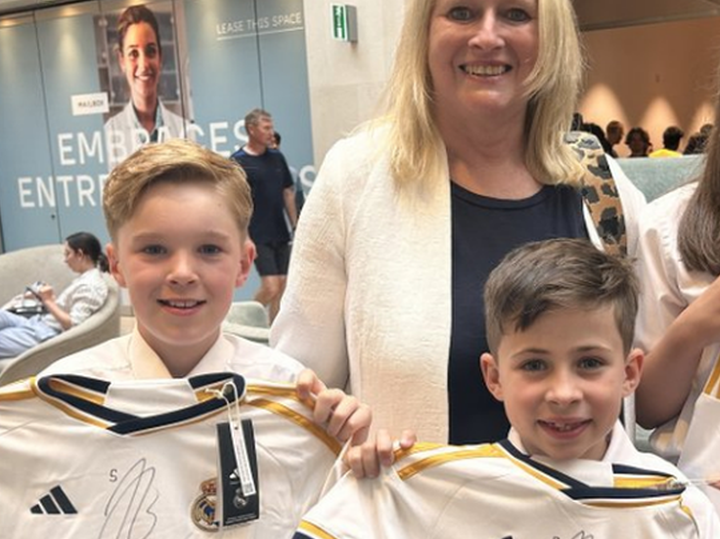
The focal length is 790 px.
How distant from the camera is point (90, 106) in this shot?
33.0 feet

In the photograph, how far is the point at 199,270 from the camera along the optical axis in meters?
1.46

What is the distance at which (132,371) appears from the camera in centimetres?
151

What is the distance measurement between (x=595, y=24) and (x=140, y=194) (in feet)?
30.7

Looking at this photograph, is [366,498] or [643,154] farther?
[643,154]

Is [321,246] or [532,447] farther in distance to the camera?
[321,246]

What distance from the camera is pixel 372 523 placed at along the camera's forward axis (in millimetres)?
1229

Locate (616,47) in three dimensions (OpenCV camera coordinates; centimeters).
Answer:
(395, -344, 1179)

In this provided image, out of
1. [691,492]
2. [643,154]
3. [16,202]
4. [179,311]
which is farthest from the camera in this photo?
[16,202]

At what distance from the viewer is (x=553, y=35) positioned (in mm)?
1498

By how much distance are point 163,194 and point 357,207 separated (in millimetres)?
362

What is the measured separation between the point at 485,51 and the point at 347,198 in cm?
39

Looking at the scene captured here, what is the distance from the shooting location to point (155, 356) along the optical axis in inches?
59.4

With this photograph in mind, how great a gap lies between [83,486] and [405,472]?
1.87 ft

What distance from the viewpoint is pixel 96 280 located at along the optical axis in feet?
18.2

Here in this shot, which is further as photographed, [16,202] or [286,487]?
[16,202]

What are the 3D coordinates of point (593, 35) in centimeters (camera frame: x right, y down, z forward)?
(337, -339, 1108)

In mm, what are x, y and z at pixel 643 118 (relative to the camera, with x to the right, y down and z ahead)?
(4705, -2531, 12660)

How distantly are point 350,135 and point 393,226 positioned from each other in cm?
27

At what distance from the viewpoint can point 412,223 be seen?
1564 mm

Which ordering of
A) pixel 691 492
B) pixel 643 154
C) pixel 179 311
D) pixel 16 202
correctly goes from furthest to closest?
pixel 16 202 > pixel 643 154 > pixel 179 311 > pixel 691 492

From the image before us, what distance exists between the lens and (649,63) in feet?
41.0

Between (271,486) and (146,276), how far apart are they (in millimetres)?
427
